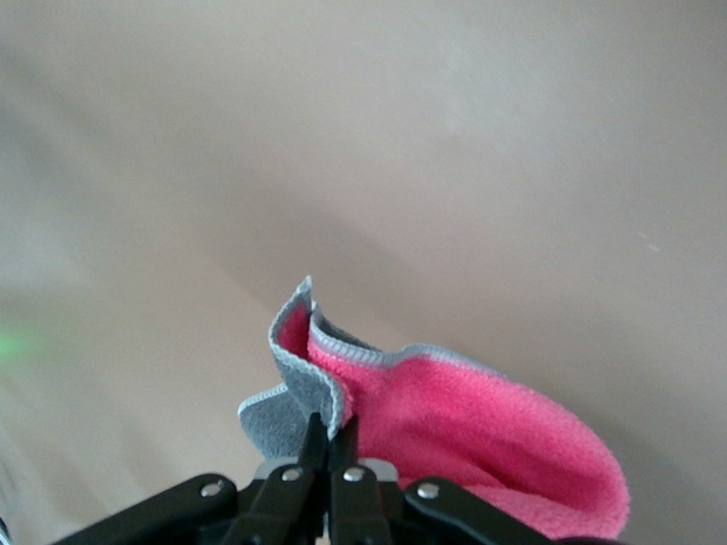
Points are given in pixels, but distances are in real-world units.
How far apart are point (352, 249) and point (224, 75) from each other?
23.2 centimetres

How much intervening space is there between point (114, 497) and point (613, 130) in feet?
2.374

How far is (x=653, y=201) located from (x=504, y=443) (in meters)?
0.259

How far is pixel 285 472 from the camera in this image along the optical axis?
0.117 m

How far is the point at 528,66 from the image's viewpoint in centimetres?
35.9

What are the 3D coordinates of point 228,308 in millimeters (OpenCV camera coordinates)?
(-150, 40, 503)

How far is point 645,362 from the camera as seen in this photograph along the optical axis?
0.346 metres

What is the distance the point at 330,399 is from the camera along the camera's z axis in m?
0.150

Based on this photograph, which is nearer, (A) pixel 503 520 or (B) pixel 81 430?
(A) pixel 503 520

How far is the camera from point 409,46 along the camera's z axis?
0.397m

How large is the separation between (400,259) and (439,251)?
0.037 metres

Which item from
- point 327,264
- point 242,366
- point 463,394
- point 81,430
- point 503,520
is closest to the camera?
point 503,520

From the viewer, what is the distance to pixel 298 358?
0.153 meters

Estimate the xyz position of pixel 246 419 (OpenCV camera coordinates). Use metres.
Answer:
(-0.046, 0.058, 0.180)

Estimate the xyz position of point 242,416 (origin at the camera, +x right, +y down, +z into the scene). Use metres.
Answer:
(-0.049, 0.058, 0.181)

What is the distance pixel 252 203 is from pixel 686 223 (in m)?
0.384

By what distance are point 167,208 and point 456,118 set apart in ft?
1.117

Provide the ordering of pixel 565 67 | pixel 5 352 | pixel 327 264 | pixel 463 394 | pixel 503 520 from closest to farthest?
pixel 503 520, pixel 463 394, pixel 565 67, pixel 327 264, pixel 5 352

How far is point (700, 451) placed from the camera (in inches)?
13.25

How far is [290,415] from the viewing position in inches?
6.83

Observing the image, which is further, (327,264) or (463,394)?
(327,264)

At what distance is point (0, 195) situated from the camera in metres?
0.643

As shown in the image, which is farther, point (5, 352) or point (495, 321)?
point (5, 352)
